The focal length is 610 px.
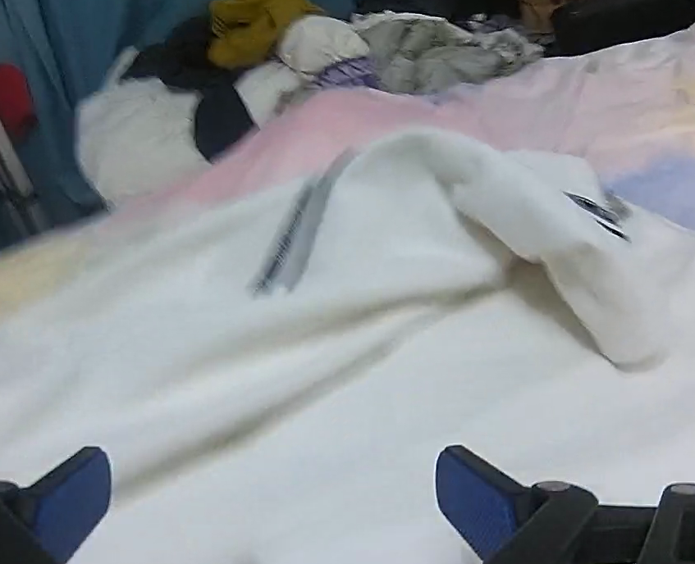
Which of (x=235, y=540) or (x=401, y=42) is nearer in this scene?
(x=235, y=540)

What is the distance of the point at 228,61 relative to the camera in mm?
1148

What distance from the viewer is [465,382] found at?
0.309 metres

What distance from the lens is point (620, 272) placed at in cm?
27.7

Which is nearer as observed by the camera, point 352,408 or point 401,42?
point 352,408

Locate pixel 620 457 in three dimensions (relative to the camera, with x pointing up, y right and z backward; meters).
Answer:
(-0.076, 0.125, -0.247)

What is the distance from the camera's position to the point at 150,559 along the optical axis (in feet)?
0.821

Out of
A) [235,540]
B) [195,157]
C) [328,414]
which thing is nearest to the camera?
[235,540]

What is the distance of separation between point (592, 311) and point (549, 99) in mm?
350

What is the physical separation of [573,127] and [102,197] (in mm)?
850

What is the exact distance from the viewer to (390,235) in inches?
13.99

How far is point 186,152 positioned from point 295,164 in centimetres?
58.3

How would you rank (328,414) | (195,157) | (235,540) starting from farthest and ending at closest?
(195,157), (328,414), (235,540)

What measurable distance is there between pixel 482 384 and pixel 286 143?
34.5 cm

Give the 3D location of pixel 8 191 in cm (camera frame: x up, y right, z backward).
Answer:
(25.2, -88.3, -142.1)

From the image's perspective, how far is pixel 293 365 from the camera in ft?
1.105

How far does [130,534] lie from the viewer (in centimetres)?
26.3

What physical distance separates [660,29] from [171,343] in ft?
3.491

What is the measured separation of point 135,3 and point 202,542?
4.940ft

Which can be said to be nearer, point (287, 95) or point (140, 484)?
point (140, 484)

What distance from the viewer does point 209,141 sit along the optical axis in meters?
1.057

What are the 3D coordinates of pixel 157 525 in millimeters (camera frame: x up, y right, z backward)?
(-116, -89, -265)

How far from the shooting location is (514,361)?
0.313 m
